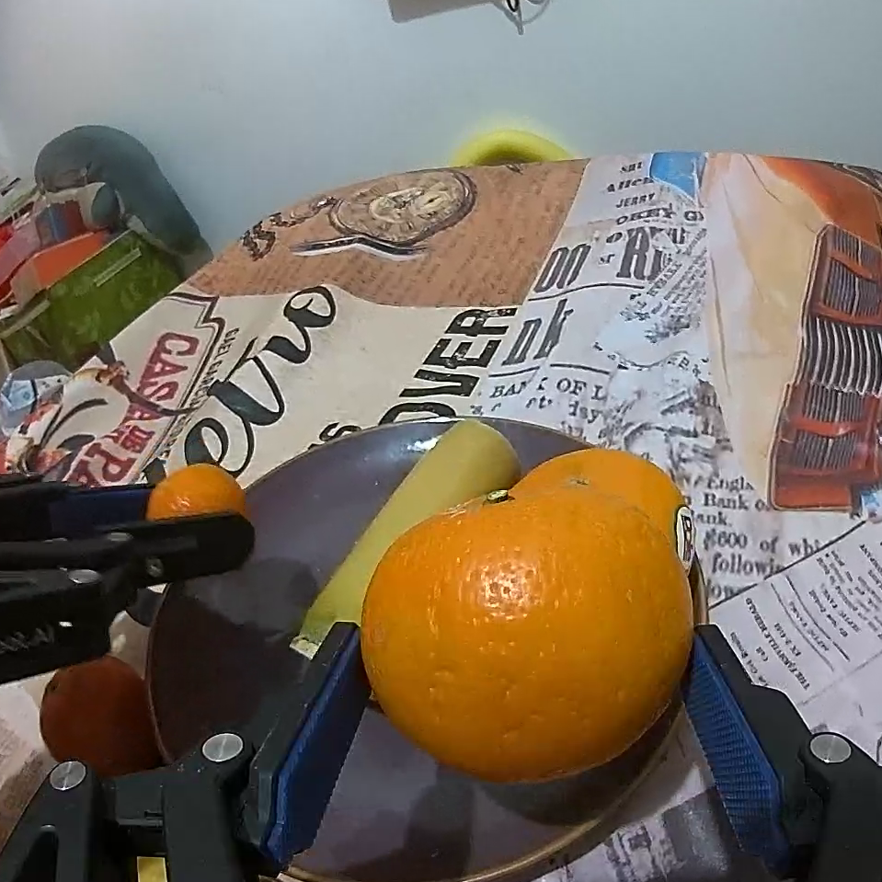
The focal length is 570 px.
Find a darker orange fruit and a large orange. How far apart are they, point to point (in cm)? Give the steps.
Darker orange fruit: pixel (97, 714), depth: about 14.2 cm
Large orange: pixel (531, 632), depth: about 8.9 cm
Offset in the image plane: about 15.4 cm
Depth offset = 14.2 - 8.9 = 5.3 cm
Distance = sqrt(offset in the image plane^2 + depth offset^2) = sqrt(15.4^2 + 5.3^2) = 16.3 cm
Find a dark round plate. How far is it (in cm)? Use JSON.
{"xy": [234, 623], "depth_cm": 19.2}
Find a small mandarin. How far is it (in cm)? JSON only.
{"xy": [196, 491], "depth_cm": 15.9}
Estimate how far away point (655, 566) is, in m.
0.100
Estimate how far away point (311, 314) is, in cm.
35.7
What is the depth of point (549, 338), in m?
0.307
